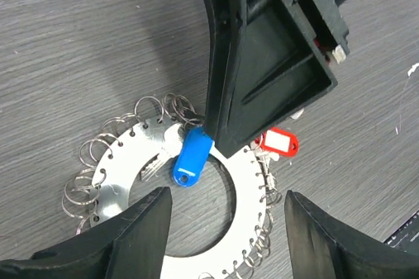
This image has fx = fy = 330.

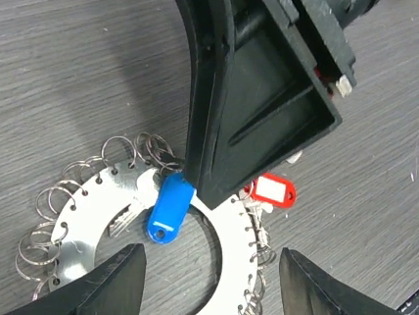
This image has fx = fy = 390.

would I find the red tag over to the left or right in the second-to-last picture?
right

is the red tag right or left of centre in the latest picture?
right

